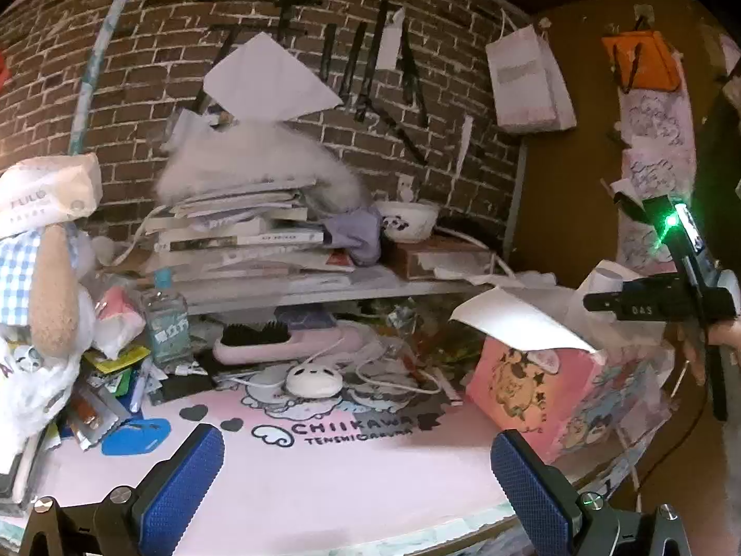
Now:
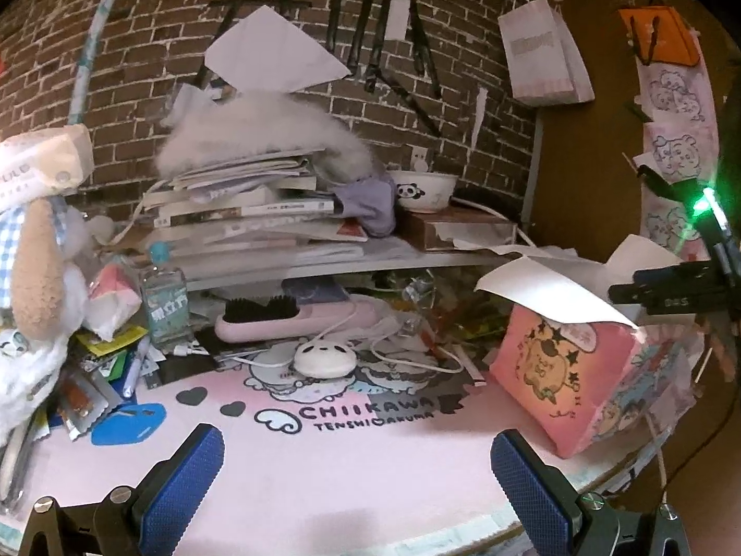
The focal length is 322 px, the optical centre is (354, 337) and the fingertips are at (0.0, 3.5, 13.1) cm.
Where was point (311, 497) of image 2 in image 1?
[303, 502]
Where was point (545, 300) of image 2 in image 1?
[511, 329]
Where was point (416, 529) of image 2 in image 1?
[396, 529]
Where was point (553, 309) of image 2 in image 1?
[516, 338]
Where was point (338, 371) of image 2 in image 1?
[327, 392]
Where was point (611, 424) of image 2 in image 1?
[578, 438]
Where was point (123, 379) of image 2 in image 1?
[129, 396]
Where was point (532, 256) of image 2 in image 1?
[504, 287]
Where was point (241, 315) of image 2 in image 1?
[237, 339]
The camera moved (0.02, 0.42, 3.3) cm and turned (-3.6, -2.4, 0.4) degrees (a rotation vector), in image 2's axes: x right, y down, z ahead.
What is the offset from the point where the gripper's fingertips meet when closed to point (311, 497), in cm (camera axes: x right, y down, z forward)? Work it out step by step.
Match in image 1: (303, 502)
Lens distortion: too large to triangulate
Estimated depth ≈ 19.0 cm
Right of the camera ≈ -2.8 cm
Down from the camera ≈ 10.4 cm
From the fingertips = (right, down, depth) - fingertips = (-2.8, 10.4, 19.0) - (0.0, 3.5, 13.1) = (-2.8, 6.9, 5.9) cm
Between the fingers? no
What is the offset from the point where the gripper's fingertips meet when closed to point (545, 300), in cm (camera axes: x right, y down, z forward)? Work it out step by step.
Match in image 1: (511, 329)
Lens distortion: too large to triangulate
Estimated depth ≈ 19.5 cm
Right of the camera ≈ 13.4 cm
Down from the camera ≈ -2.6 cm
From the fingertips = (right, down, depth) - fingertips = (13.4, -2.6, 19.5) - (0.0, 3.5, 13.1) = (13.4, -6.1, 6.4) cm
Between the fingers? no
